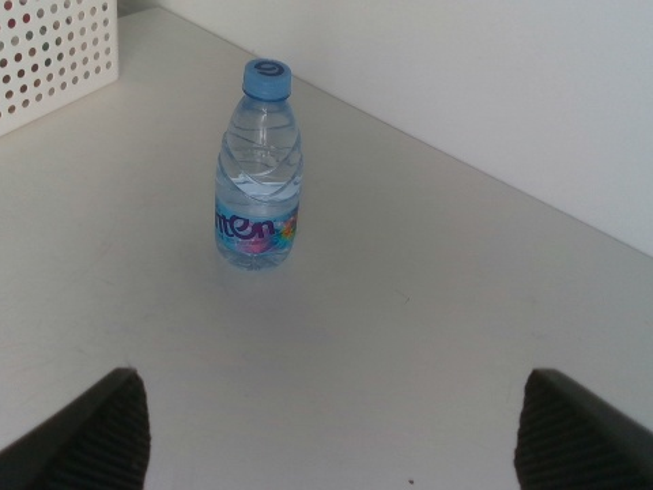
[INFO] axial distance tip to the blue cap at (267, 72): 324 millimetres
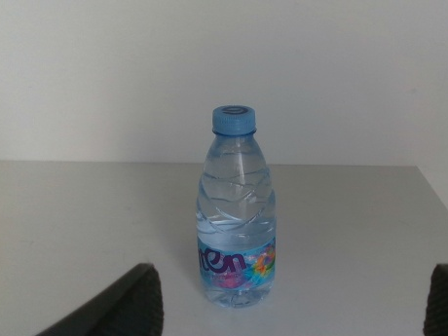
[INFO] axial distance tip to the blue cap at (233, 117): 213 millimetres
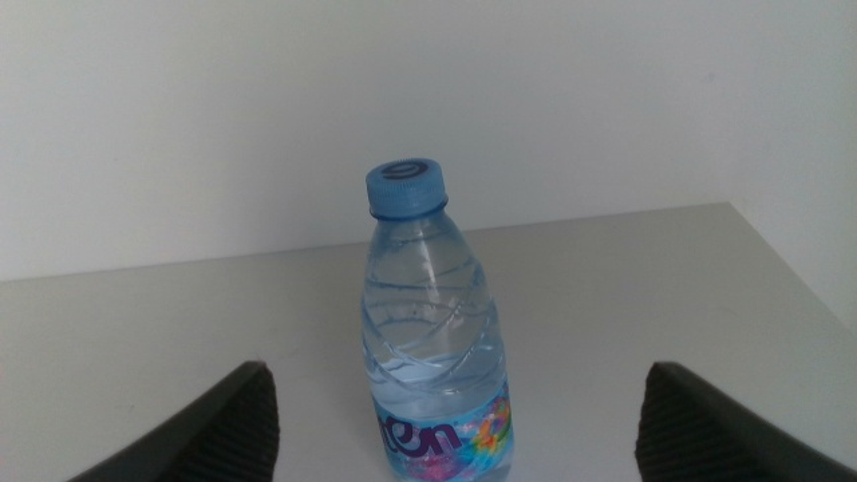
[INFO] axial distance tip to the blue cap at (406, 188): 130 millimetres
